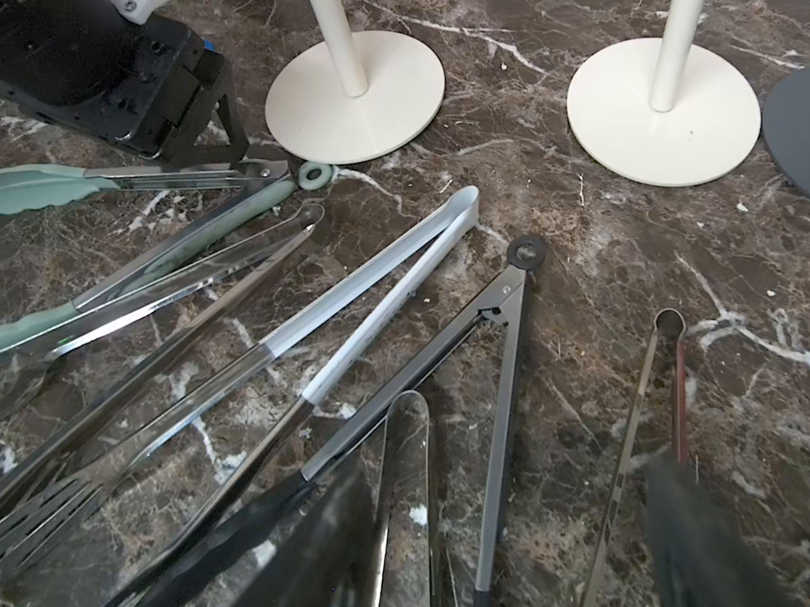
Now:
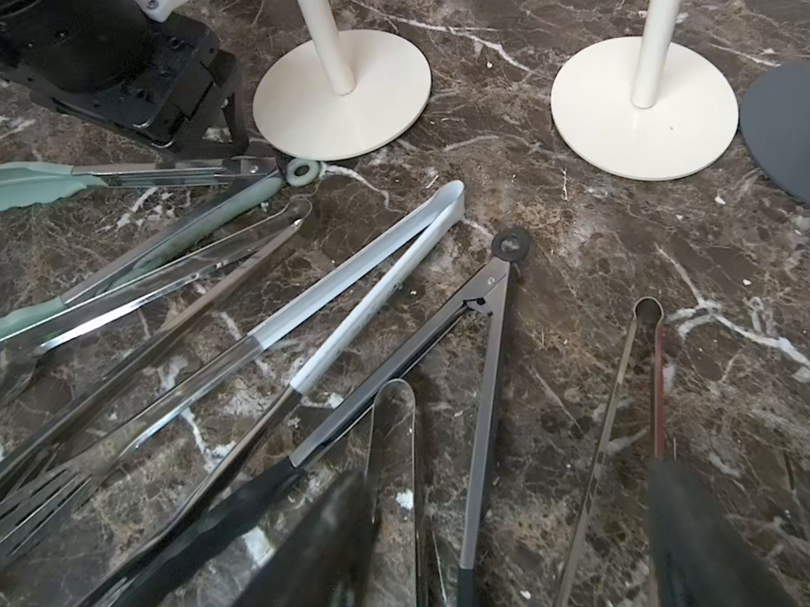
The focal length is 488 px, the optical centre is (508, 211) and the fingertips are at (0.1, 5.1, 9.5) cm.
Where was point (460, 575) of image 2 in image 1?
[476, 596]
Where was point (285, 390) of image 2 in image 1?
[297, 399]
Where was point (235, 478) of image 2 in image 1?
[246, 490]
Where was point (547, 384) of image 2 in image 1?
[564, 397]
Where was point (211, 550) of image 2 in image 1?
[221, 565]
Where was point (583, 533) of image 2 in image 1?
[603, 555]
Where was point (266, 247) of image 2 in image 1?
[279, 253]
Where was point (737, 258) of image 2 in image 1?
[761, 267]
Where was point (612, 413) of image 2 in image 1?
[633, 429]
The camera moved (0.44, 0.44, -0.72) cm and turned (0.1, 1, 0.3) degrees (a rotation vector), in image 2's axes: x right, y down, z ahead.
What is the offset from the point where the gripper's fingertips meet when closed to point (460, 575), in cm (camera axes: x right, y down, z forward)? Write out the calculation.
In image 1: (476, 596)
Lens distortion: small
Without the rotation = (476, 596) rotated by (-0.1, -1, -0.3) degrees = (469, 598)
Shift in y = 598 - 575 = 23 px
Pixels from centre = 598 - 211 = 387 px
Depth = (focal length · move down - pixels from centre · move ahead) / shift = (488 · 0.44 - 387 · (-0.72)) / 23 = (214.72 - (-278.64)) / 23 = 493.36 / 23 = 21.5 cm
Right of the camera ≈ -2.1 cm
Down from the camera ≈ 15.0 cm
From the fingertips = (right, down, depth) - fingertips = (-2.1, 15.0, 21.5) - (0.1, 5.1, 9.5) = (-2.2, 9.9, 12.0) cm
Between the fingers? no
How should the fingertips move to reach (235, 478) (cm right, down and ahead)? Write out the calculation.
In image 1: (246, 490)
Lens distortion: small
Without the rotation = (246, 490) rotated by (-0.1, -1, -0.3) degrees = (236, 495)
Shift in y = 495 - 478 = 17 px
Pixels from centre = 495 - 211 = 284 px
Depth = (focal length · move down - pixels from centre · move ahead) / shift = (488 · 0.44 - 284 · (-0.72)) / 17 = (214.72 - (-204.48)) / 17 = 419.2 / 17 = 24.7 cm
Right of the camera ≈ -13.9 cm
Down from the camera ≈ 12.7 cm
From the fingertips = (right, down, depth) - fingertips = (-13.9, 12.7, 24.7) - (0.1, 5.1, 9.5) = (-14.0, 7.6, 15.2) cm
Between the fingers? no
